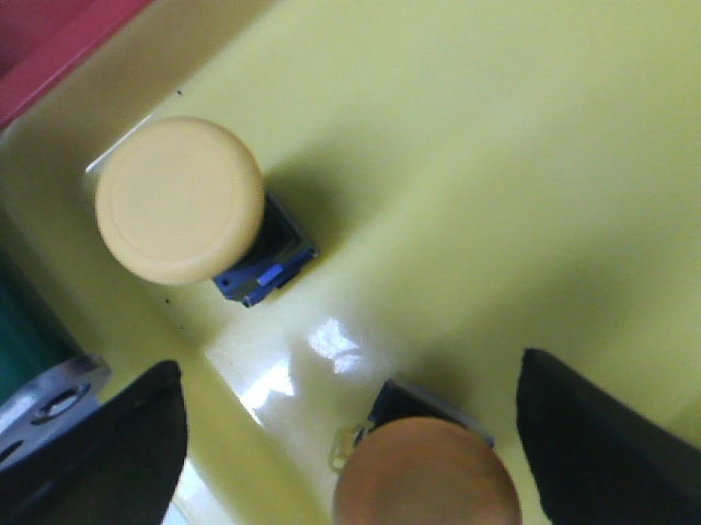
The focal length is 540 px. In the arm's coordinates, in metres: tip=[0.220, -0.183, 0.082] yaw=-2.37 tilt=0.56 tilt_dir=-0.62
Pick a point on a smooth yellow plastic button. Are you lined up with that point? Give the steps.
Smooth yellow plastic button: pixel (181, 197)
Spot straight below the gripper: (381, 383)
Gap right in the image ≈ -0.039 m
Gap up in the image ≈ 0.045 m
Image right, in the arm's axes = (cos(yaw), sin(yaw)) = (cos(-2.37), sin(-2.37)) = (-0.717, -0.697)
Image up, in the arm's axes = (-sin(yaw), cos(yaw)) = (0.697, -0.717)
Move = gap right * image right + gap up * image up = -0.039 * (-0.717, -0.697) + 0.045 * (0.697, -0.717) = (0.059, -0.005) m
Target = tip + move = (0.220, -0.183) + (0.059, -0.005) = (0.279, -0.188) m
Length of the move = sqrt(0.059^2 + (-0.005)^2) = 0.059 m
Lined up (within 0.02 m)? 0.059 >= 0.02, so no
